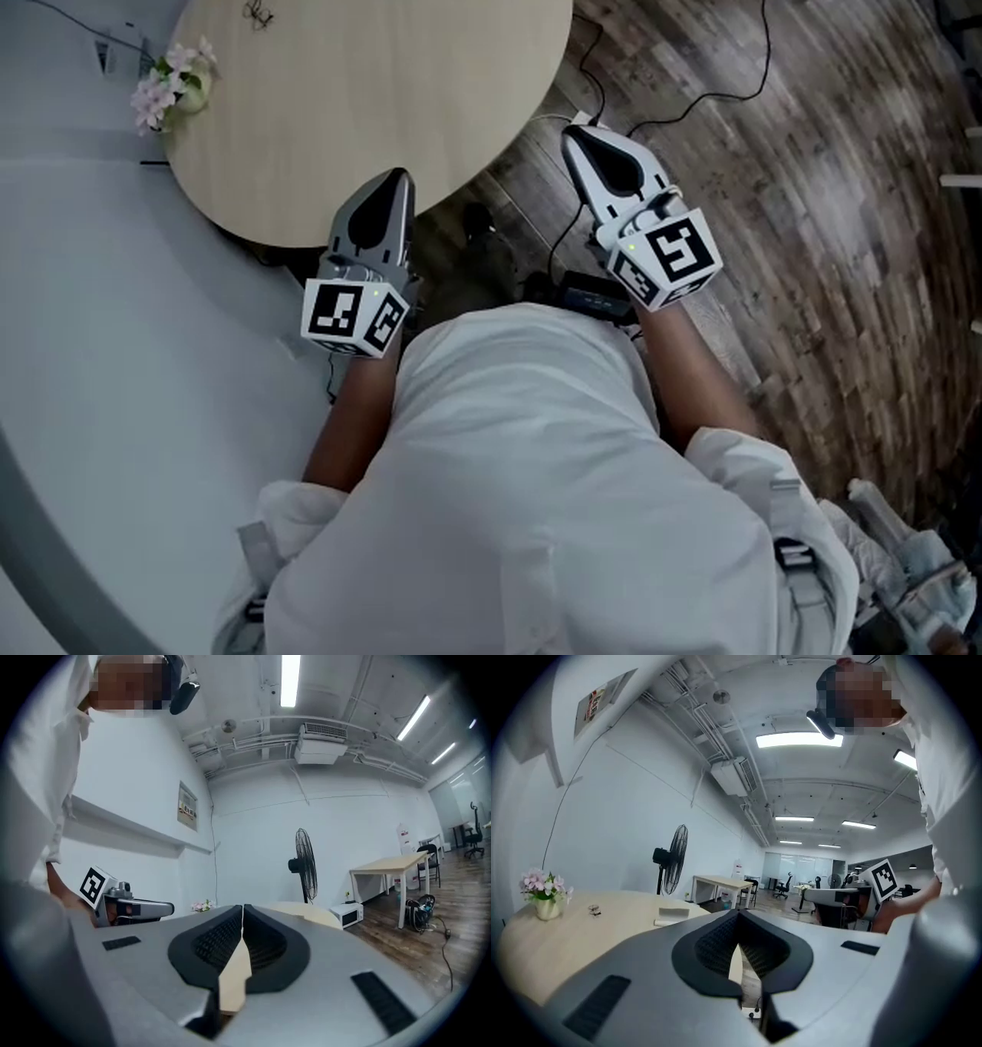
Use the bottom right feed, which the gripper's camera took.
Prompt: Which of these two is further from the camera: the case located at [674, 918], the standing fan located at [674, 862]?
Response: the standing fan

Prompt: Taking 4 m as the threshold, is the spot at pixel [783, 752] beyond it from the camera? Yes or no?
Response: no

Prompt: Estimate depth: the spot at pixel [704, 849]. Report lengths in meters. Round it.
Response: 2.55 m

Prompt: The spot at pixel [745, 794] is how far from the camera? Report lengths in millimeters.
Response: 2767 mm

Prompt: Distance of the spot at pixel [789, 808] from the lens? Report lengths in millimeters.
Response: 4323 mm

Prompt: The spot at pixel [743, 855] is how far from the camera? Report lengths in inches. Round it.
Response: 182 in

